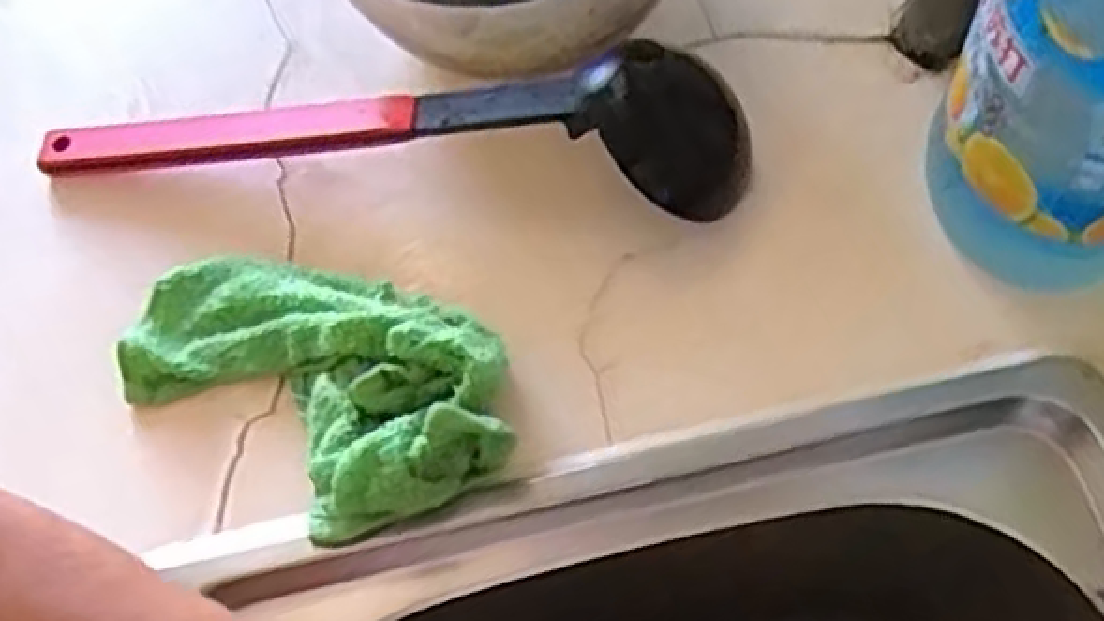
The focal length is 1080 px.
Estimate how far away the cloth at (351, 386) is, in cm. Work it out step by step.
Opposite edges: (121, 390), (504, 390)
Actual size ≈ 16.2 cm
Apparent size = 504 - 121 = 383 px
Depth = focal length × actual size / apparent size = 1080 × 16.2 / 383 = 45.7 cm
